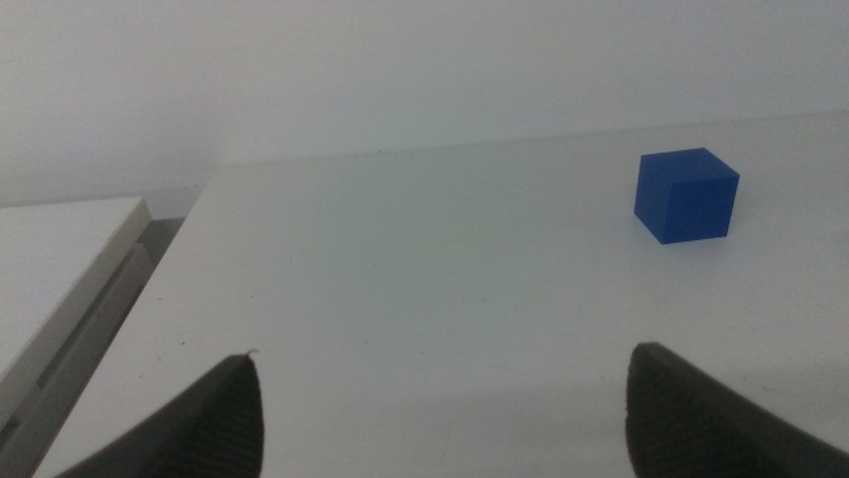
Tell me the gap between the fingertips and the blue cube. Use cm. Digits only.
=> 34.5
